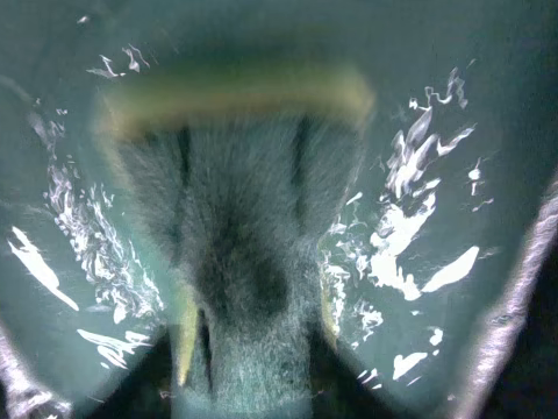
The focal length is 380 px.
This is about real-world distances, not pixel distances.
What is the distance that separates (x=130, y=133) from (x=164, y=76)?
0.016 m

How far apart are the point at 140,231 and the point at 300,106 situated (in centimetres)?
5.4

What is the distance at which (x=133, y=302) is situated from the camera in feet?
0.379

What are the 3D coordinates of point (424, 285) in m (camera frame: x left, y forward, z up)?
(-0.046, 0.123, -0.024)

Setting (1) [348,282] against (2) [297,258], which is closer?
(2) [297,258]

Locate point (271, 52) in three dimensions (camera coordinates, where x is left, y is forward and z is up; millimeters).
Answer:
(2, 82, 34)

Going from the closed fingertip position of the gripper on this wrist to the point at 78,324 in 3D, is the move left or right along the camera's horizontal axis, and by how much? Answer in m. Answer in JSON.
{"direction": "left", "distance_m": 0.057}

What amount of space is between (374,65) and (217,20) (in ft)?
0.118

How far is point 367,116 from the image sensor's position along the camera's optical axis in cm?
9.2

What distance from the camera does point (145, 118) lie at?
0.281 feet

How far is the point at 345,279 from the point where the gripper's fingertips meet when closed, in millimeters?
40

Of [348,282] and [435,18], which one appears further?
[348,282]

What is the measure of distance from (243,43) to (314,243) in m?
0.052

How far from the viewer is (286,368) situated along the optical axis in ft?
0.303

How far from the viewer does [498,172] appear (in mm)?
103

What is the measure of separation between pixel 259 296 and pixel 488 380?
10.5 cm

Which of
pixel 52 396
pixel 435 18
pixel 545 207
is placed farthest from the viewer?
pixel 52 396

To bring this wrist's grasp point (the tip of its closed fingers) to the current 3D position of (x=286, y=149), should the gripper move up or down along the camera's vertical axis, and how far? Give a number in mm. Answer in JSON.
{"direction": "up", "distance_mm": 48}

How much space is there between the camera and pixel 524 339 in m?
0.128

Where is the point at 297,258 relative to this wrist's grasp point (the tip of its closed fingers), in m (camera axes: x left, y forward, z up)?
(-0.014, 0.001, 0.022)

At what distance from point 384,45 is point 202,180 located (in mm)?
51

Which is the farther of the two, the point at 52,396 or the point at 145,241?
the point at 52,396

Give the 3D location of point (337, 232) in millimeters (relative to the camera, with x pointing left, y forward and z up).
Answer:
(-16, 106, -6)

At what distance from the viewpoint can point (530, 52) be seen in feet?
0.284

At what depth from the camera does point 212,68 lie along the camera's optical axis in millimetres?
83

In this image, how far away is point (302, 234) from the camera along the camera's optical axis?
0.320 ft

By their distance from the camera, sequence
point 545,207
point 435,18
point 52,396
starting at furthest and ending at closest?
point 52,396 → point 545,207 → point 435,18
